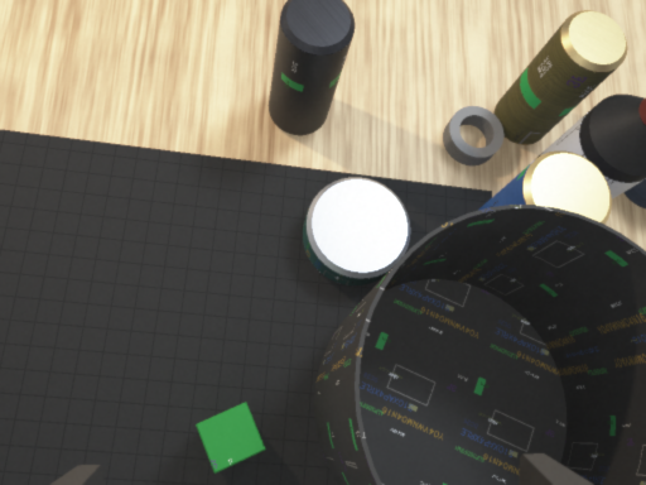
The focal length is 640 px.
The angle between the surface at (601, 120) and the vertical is 36 degrees.
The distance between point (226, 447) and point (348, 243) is 0.18 m.
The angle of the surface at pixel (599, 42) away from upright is 90 degrees.
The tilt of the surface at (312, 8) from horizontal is 0 degrees.
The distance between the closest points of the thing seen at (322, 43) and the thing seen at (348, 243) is 0.06 m.
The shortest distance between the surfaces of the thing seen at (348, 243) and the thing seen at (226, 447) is 0.12 m.
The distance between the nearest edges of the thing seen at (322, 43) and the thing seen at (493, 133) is 0.11 m.
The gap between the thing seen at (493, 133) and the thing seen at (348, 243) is 0.08 m.
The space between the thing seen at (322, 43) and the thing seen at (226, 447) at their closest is 0.23 m.
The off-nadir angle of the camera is 19 degrees.
